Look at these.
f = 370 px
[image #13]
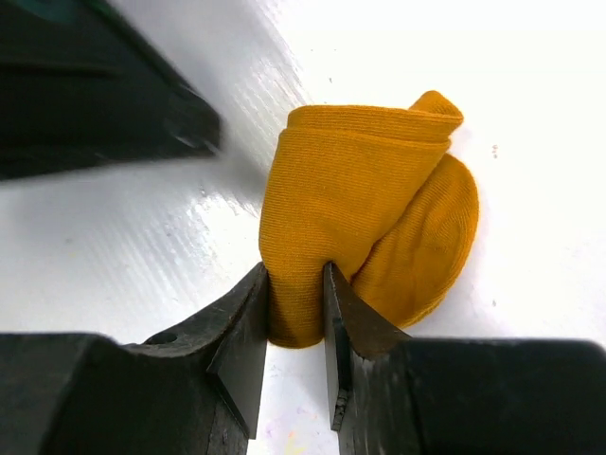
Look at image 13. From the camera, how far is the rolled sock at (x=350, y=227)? 13.5 cm
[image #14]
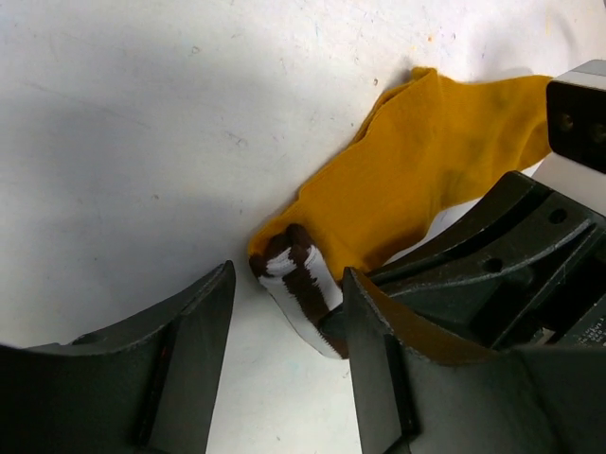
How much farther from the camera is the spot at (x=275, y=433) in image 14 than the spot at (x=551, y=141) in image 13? 6.5 cm
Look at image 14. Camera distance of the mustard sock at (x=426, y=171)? 21.1 cm
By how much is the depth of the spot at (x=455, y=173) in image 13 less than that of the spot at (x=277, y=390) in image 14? 5.5 cm
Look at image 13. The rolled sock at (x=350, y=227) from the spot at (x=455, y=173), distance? 4.9 cm
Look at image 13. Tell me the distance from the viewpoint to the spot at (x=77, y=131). 9.1 cm
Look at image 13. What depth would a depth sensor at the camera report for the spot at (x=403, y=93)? 15.9 cm
